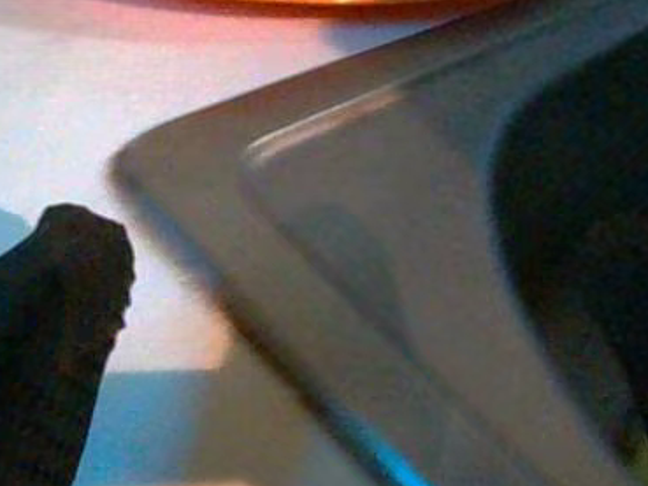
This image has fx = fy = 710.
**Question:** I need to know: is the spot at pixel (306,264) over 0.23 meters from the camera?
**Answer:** no

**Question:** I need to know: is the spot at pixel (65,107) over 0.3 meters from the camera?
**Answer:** no

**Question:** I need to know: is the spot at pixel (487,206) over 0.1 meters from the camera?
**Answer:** yes

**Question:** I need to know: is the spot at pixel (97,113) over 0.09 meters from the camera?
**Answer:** yes

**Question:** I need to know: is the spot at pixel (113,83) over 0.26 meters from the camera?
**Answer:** no

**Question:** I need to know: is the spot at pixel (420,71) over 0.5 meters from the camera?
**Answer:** no

